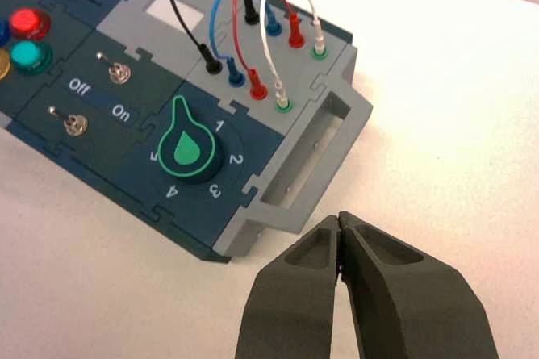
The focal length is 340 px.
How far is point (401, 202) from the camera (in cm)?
33.5
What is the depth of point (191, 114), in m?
0.271
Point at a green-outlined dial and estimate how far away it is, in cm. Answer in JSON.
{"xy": [189, 148], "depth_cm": 24.4}
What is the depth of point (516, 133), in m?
0.355
